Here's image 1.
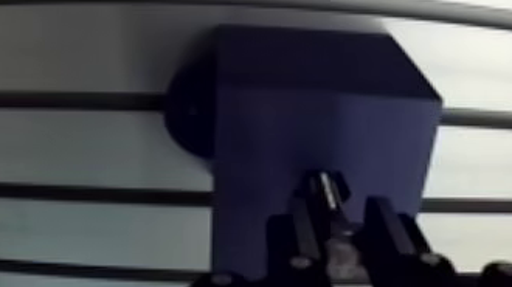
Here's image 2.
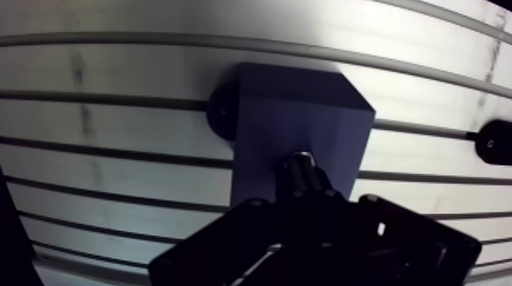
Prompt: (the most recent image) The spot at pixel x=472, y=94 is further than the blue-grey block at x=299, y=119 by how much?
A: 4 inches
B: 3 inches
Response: B

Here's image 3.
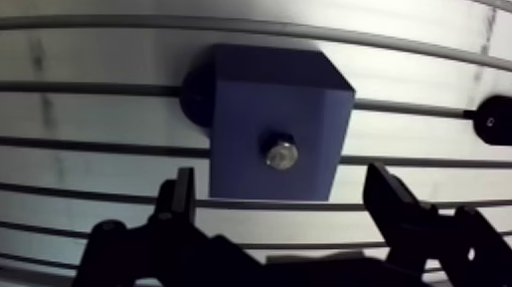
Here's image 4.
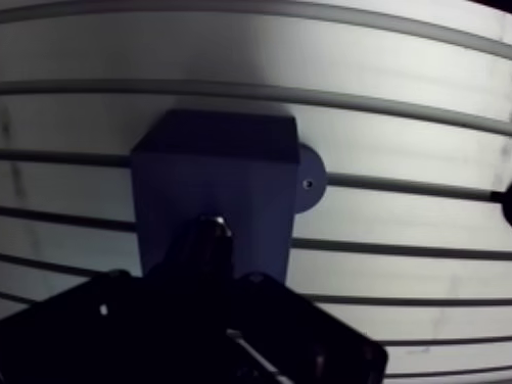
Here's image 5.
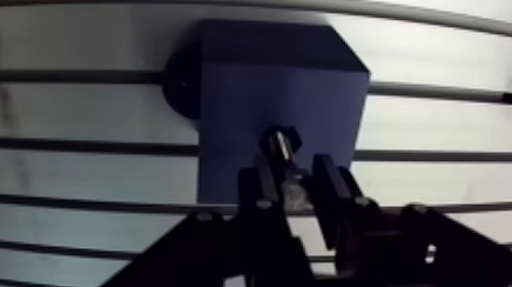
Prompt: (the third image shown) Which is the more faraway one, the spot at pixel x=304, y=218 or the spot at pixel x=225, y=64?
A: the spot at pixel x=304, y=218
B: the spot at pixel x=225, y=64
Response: A

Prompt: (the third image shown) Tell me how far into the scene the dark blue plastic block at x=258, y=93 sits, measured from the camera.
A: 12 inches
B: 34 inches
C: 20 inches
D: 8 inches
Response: D

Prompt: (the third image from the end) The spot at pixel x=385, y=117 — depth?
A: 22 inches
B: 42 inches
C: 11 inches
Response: C

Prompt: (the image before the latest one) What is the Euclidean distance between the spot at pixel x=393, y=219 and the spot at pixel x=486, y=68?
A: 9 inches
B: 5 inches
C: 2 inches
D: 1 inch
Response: B

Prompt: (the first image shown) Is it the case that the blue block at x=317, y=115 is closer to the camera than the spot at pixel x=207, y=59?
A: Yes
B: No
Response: A

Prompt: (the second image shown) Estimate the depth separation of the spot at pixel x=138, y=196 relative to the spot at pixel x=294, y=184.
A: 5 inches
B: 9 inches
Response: A

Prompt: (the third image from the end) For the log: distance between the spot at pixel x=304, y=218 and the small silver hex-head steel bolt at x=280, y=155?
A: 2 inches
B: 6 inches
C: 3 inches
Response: B

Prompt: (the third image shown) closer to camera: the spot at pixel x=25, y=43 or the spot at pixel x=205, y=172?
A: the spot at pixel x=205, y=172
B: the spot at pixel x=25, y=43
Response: B

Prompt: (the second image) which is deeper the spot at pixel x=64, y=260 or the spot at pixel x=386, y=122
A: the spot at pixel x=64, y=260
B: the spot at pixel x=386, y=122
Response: A

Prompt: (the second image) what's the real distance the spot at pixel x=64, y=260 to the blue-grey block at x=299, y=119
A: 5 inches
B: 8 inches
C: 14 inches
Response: C

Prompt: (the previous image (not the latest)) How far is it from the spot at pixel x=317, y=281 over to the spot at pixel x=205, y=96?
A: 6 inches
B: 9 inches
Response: A

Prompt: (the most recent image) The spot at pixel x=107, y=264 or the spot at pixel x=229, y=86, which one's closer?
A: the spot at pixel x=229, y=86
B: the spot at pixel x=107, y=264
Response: A

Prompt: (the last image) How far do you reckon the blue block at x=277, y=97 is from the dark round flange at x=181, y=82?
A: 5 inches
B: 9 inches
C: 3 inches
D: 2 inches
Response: C

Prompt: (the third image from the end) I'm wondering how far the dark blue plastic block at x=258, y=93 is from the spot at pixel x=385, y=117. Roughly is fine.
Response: 6 inches

